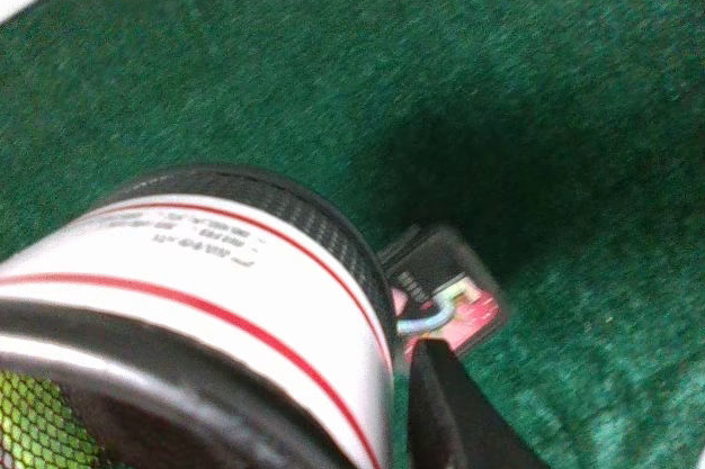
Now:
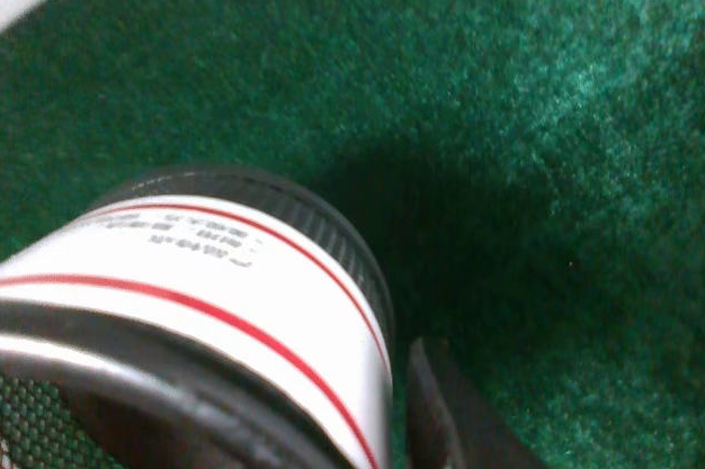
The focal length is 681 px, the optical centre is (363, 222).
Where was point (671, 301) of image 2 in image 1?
out of view
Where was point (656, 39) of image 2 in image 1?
out of view
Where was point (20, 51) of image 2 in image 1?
out of view
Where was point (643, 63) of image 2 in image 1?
out of view
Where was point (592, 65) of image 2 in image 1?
out of view
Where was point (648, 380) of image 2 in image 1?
out of view
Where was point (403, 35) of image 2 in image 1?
out of view
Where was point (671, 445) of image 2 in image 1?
out of view
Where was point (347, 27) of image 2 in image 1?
out of view
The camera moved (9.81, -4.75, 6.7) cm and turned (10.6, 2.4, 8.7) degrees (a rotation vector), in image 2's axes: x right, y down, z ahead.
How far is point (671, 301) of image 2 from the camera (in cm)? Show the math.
Same point in image 1: out of view, so can't triangulate
Depth ≈ 25.2 cm
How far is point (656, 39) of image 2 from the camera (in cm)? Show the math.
Same point in image 1: out of view, so can't triangulate
Depth ≈ 26.5 cm
